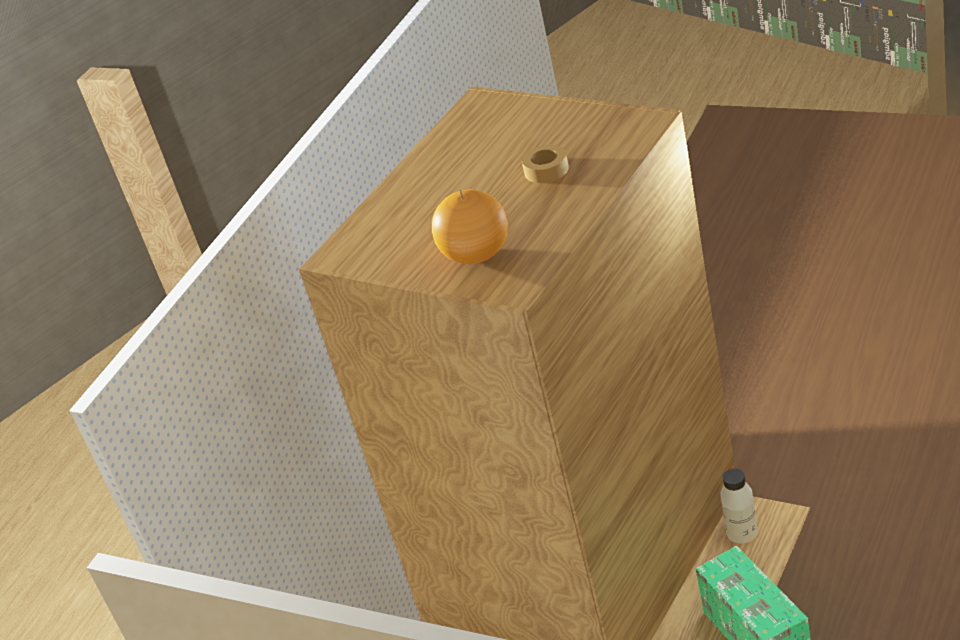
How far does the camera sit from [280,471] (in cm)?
244.0

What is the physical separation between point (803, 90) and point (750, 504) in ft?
9.028

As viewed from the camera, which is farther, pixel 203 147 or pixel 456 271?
pixel 203 147

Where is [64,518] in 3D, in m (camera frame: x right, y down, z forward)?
(-1.023, 0.489, 3.858)

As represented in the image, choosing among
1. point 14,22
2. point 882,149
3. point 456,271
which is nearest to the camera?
point 456,271

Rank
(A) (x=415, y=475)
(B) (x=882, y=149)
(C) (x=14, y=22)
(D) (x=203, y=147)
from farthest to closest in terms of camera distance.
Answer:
(D) (x=203, y=147), (C) (x=14, y=22), (B) (x=882, y=149), (A) (x=415, y=475)

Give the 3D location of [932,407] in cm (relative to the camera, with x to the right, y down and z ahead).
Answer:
(66.9, 12.9, 231.8)

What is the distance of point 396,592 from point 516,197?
121.3 cm

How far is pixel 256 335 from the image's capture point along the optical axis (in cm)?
234.2

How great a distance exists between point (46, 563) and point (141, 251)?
3.272ft

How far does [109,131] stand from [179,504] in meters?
1.934

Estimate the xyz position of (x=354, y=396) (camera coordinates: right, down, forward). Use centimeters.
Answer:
(-15.2, 9.3, 189.8)

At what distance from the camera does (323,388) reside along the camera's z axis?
8.301ft

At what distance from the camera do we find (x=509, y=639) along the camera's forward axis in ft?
6.812

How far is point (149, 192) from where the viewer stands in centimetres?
401.9

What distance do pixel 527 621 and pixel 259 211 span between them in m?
0.733

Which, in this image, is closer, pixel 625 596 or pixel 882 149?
pixel 625 596

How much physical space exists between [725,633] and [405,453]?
0.503 metres

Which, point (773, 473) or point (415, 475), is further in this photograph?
point (773, 473)

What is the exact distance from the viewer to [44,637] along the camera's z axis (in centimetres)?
355.2

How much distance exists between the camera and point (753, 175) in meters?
2.877

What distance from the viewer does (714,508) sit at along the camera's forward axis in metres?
2.204

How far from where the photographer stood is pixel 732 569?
2.038 meters
